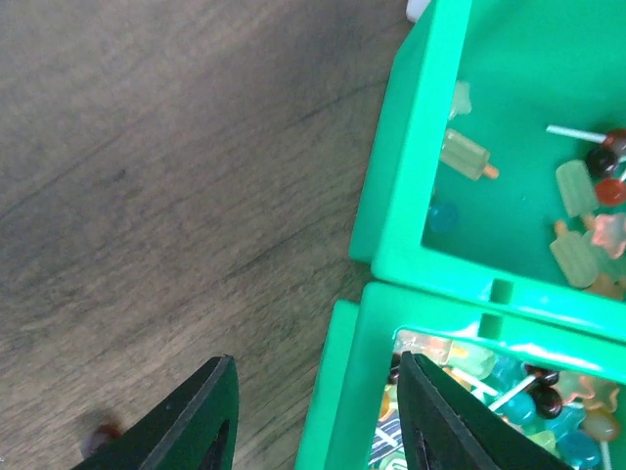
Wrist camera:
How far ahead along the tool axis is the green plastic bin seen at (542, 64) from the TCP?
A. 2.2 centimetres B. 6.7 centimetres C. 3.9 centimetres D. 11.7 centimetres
D. 11.7 centimetres
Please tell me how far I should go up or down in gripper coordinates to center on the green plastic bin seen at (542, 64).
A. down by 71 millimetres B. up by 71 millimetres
B. up by 71 millimetres
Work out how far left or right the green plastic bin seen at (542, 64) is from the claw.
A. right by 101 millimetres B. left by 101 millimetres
A. right by 101 millimetres
